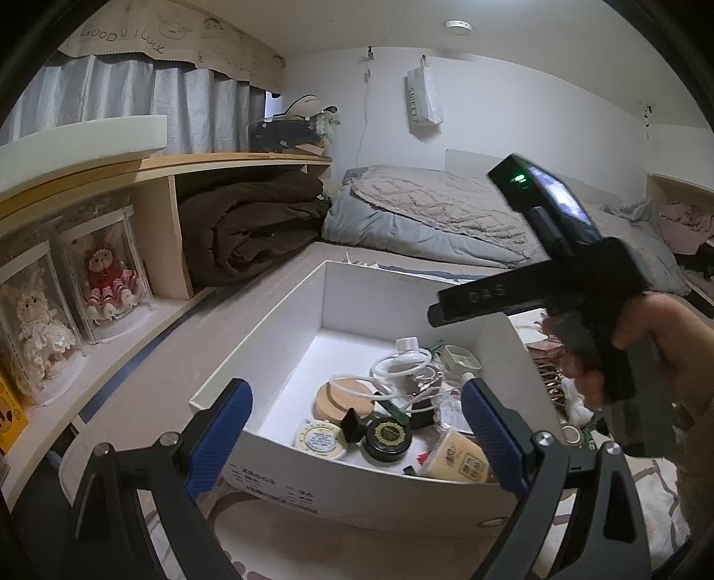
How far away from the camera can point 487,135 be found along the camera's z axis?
1019 millimetres

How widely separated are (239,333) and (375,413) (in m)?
0.272

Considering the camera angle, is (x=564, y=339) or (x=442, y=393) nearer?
(x=564, y=339)

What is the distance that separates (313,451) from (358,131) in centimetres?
135.2

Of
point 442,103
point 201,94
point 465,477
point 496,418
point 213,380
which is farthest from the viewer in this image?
point 442,103

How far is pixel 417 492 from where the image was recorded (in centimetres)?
12.6

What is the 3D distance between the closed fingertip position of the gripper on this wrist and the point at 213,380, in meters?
0.104

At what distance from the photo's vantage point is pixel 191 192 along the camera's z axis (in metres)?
0.490

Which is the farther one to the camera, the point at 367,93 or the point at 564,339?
the point at 367,93

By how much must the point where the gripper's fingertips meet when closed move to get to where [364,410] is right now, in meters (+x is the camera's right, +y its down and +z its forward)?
(0.012, 0.078, 0.152)

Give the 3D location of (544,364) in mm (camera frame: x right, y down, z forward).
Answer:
(276, 84, 322)

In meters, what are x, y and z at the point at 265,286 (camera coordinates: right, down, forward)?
(-0.202, -0.045, 0.605)

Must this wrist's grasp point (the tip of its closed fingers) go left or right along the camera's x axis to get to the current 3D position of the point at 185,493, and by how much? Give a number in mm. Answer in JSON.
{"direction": "left", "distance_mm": 42}

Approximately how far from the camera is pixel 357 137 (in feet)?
3.810

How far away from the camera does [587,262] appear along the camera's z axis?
0.098 meters

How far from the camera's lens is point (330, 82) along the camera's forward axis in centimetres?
103.2

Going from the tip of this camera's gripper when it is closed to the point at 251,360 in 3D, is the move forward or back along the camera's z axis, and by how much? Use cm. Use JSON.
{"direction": "forward", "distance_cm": 9.2}

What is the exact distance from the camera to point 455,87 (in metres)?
0.930

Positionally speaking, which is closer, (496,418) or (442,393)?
(496,418)

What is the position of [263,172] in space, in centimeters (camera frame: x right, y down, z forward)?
(-27.9, -41.1, 73.7)

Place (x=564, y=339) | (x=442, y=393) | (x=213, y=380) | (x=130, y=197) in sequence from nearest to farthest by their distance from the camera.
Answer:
(x=564, y=339) < (x=213, y=380) < (x=442, y=393) < (x=130, y=197)

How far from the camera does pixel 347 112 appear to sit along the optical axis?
110.5cm

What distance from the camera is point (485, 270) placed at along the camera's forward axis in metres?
0.826

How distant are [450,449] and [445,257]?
749mm

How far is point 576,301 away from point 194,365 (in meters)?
0.441

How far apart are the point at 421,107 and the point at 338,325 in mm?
1090

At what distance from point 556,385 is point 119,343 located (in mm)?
674
